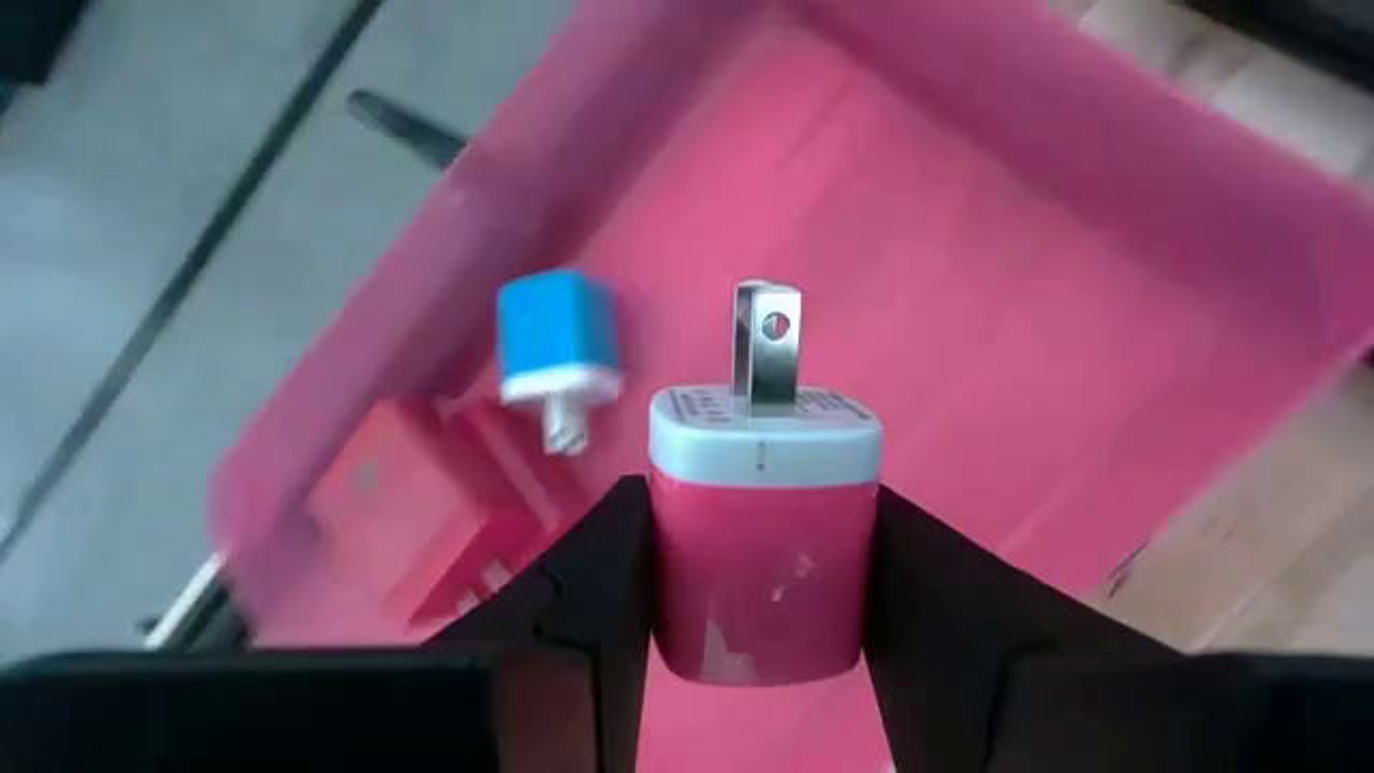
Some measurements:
Can you work out the 3D position of the metal prongs relative to the camera? Please use x right, y down, z forward and give the numbers in centimeters.
Answer: (1.0, -0.6, 8.9)
